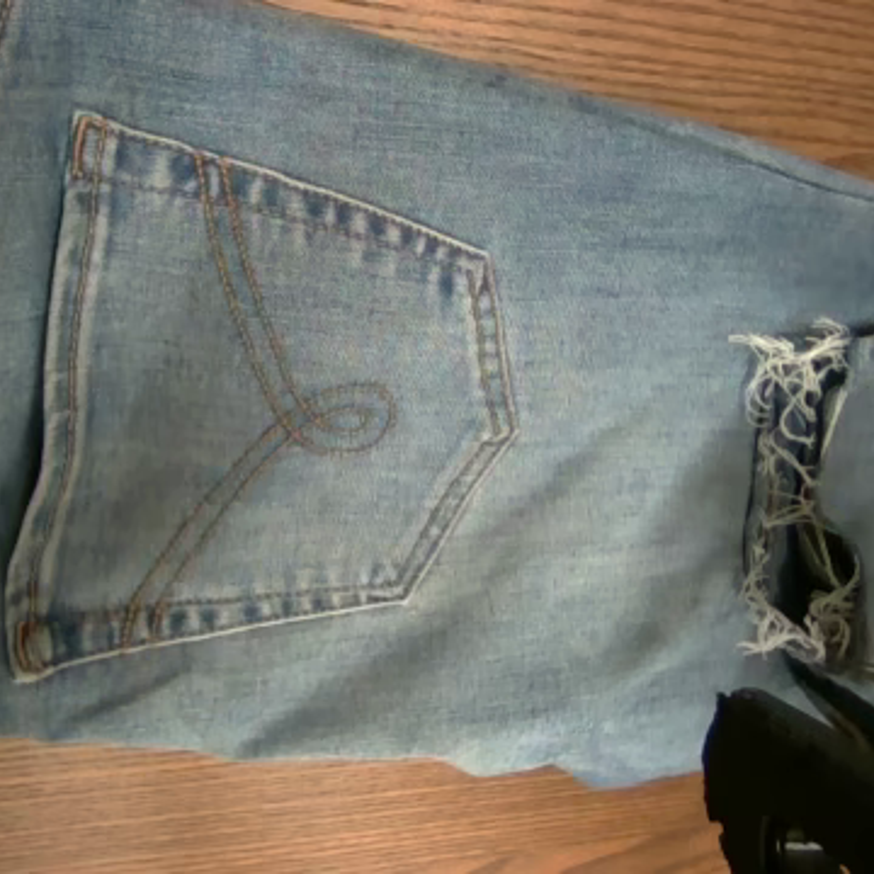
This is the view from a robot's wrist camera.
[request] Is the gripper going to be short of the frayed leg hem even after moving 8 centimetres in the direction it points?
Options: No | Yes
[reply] Yes
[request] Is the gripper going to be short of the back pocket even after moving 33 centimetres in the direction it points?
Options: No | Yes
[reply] No
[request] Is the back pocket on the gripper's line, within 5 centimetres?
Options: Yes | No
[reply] Yes
